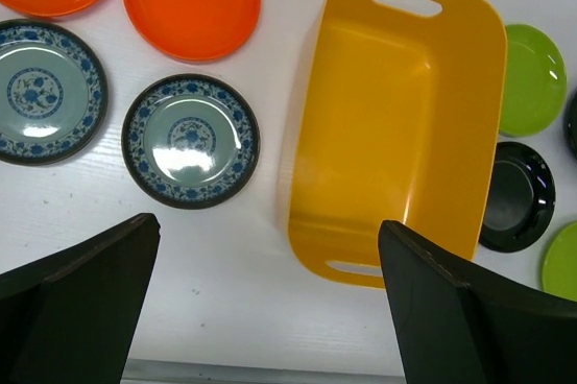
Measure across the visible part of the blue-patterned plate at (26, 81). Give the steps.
Real size ~ 14.9 cm
Edges: (28, 20), (28, 164)
Size in the image = 164 - 20 = 144 px
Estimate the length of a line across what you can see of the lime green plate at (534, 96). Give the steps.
Real size ~ 14.2 cm
Edges: (531, 134), (538, 30)
Size in the image = sqrt((538 - 531)**2 + (134 - 30)**2) = 104 px
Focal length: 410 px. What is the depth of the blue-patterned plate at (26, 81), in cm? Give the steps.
Distance = focal length * real size / size in the image = 410 * 14.9 / 144 = 42.4 cm
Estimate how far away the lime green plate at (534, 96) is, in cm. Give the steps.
Distance = focal length * real size / size in the image = 410 * 14.2 / 104 = 56.0 cm
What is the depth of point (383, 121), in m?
0.519
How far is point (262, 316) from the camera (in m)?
0.491
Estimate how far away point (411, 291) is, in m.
0.111
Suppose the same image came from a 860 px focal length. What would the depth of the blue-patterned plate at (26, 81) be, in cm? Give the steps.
Distance = focal length * real size / size in the image = 860 * 14.9 / 144 = 89.0 cm
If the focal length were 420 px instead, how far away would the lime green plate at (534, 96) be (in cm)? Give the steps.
Distance = focal length * real size / size in the image = 420 * 14.2 / 104 = 57.3 cm
